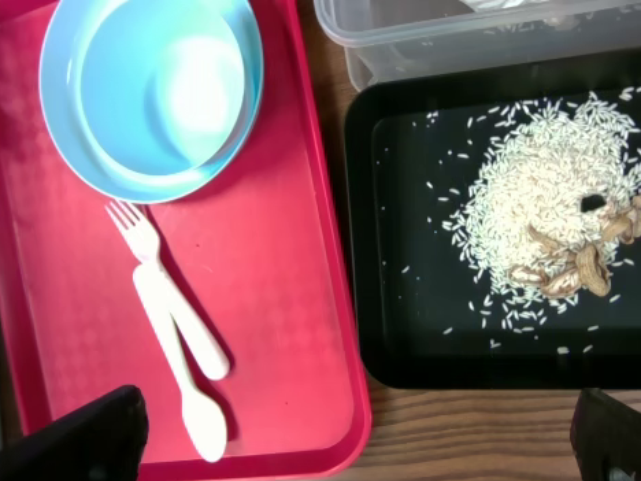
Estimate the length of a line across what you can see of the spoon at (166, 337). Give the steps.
True size ≈ 15.6 cm
Edge pixels: (135, 269), (220, 456)
Apparent size = √((220 - 135)² + (456 - 269)²) = 205 px
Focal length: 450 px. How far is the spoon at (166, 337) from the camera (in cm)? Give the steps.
Distance from the camera = focal length · true size / apparent size = 450 · 15.6 / 205 = 34.2 cm
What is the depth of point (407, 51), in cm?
22.9
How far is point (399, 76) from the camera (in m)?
0.290
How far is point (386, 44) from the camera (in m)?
0.208
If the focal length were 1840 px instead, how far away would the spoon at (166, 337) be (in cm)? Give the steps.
Distance from the camera = focal length · true size / apparent size = 1840 · 15.6 / 205 = 140.0 cm
